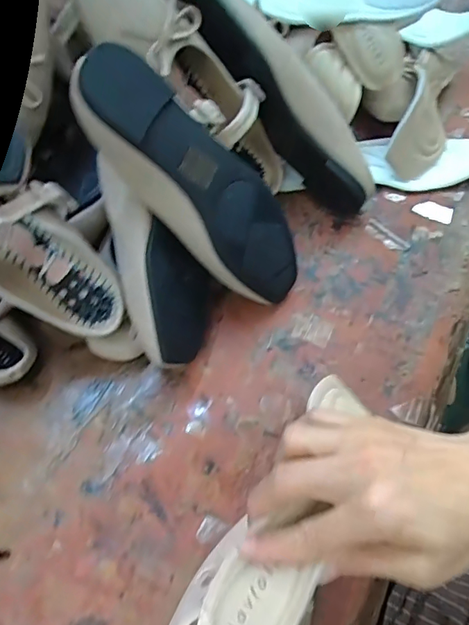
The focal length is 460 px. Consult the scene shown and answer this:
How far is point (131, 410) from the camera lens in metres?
0.388

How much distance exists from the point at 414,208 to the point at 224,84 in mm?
236

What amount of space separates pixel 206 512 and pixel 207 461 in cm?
3.8

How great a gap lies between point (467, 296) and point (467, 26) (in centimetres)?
33.2

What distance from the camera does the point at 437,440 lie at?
256 millimetres

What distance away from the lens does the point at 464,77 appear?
1.979ft

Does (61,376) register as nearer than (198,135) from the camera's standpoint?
No

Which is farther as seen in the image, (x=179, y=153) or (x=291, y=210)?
(x=291, y=210)

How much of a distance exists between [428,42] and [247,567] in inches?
23.57

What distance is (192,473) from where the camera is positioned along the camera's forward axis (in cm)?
36.5

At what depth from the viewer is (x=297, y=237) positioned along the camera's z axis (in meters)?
0.470

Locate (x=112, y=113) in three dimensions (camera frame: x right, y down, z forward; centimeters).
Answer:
(-8.4, -13.7, 31.8)

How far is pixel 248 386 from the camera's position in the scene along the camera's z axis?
1.309ft

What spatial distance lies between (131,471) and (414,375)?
0.251 meters

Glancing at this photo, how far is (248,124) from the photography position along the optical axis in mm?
398

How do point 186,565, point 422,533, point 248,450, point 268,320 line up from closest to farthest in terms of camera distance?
1. point 422,533
2. point 186,565
3. point 248,450
4. point 268,320

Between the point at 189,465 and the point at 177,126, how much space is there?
26.2cm

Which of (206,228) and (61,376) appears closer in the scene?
(206,228)

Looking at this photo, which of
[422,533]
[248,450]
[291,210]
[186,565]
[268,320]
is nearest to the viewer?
[422,533]

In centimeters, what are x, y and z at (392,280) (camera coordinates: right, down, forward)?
(15.3, -3.1, 44.9)

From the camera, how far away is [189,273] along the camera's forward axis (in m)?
0.389

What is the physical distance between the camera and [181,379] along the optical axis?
1.319ft

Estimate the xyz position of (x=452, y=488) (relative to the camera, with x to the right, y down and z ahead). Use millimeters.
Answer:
(107, 87, 228)
